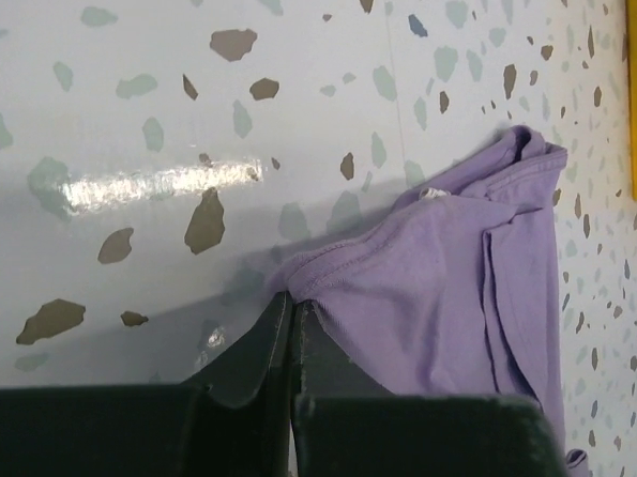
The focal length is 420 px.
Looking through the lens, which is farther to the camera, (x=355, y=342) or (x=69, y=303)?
(x=355, y=342)

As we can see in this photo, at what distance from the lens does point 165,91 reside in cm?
14.6

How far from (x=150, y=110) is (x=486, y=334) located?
0.217 metres

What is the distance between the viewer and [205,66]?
0.506ft

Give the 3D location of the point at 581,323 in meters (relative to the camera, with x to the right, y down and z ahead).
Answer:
(0.222, 0.072, 0.348)

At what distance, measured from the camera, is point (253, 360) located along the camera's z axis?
0.087m

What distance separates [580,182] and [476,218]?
0.554ft

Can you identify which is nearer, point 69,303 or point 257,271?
point 69,303

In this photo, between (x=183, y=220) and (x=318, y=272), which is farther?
(x=318, y=272)

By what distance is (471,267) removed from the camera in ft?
0.785

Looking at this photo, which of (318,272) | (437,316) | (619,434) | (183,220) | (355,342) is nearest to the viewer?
(183,220)

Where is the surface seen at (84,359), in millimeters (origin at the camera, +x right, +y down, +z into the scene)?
(-76, 39, 134)

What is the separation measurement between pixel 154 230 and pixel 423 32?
176mm

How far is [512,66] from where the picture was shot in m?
0.276

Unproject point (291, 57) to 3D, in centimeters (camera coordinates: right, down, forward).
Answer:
(-1.1, -7.7, 17.6)

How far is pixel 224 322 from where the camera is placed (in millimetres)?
162

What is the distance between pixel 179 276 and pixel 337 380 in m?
0.093

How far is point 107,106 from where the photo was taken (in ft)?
0.445

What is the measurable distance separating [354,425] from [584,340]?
396mm

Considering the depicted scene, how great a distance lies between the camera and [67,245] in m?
0.130

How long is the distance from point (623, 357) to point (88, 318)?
0.470 metres

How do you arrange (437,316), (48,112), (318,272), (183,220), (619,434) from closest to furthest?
1. (48,112)
2. (183,220)
3. (318,272)
4. (437,316)
5. (619,434)

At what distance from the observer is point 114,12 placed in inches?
5.34
